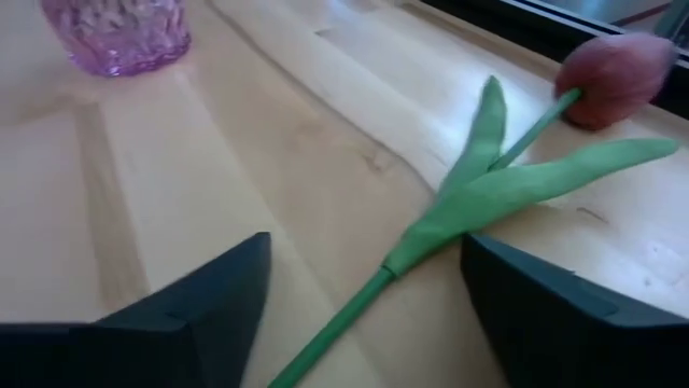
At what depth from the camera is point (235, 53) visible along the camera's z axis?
19.5 centimetres

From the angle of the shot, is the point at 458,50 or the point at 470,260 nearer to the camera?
the point at 470,260

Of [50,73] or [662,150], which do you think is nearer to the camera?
[662,150]

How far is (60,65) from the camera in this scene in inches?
7.44

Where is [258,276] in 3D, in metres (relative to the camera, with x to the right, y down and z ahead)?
(-0.022, 0.022, 0.091)

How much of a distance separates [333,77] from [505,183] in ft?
0.343

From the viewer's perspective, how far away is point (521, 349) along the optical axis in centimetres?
8.0

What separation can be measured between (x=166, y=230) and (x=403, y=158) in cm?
8.8

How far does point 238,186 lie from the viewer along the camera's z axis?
0.416ft

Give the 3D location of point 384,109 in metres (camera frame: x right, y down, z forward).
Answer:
(0.019, -0.037, 0.158)

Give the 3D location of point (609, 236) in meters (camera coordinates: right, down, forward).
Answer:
(0.084, 0.014, 0.109)

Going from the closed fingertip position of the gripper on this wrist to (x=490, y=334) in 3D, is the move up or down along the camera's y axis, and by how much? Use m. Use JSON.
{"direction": "down", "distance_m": 0.019}

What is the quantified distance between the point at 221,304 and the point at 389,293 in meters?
0.048

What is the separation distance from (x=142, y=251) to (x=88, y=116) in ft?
0.289

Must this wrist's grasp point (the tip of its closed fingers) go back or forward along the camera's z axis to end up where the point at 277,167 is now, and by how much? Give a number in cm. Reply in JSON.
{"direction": "forward", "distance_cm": 2.4}

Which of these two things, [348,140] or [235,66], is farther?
[235,66]

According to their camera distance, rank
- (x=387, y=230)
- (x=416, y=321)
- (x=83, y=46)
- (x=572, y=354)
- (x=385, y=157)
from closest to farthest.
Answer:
(x=572, y=354)
(x=416, y=321)
(x=387, y=230)
(x=385, y=157)
(x=83, y=46)

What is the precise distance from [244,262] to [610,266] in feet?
0.342

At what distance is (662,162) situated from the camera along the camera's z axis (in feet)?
0.434

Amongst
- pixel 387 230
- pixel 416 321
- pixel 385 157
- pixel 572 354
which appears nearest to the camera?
pixel 572 354

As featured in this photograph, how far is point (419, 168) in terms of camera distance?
13.3cm

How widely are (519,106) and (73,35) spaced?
224 millimetres

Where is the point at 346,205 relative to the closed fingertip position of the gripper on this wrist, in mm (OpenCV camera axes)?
(-9, -14, 11)

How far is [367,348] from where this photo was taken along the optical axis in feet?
0.291

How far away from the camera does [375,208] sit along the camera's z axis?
120mm

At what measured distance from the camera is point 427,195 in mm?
123

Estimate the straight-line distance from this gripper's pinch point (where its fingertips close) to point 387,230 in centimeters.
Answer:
0.8
